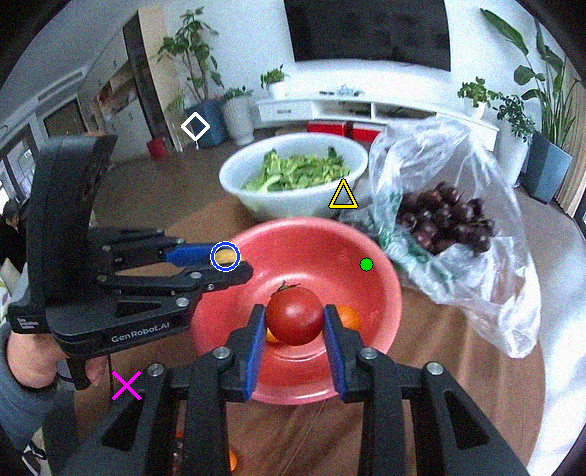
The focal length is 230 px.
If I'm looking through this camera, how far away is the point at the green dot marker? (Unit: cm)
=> Approximately 21.6 centimeters.
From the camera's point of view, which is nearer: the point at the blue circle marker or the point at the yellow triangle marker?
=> Pretty sure it's the point at the blue circle marker.
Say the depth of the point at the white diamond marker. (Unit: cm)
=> It's about 198.9 centimeters away.
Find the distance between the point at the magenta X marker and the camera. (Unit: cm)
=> Close to 18.7 centimeters.
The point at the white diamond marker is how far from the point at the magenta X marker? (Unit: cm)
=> About 253.7 centimeters, straight-line.
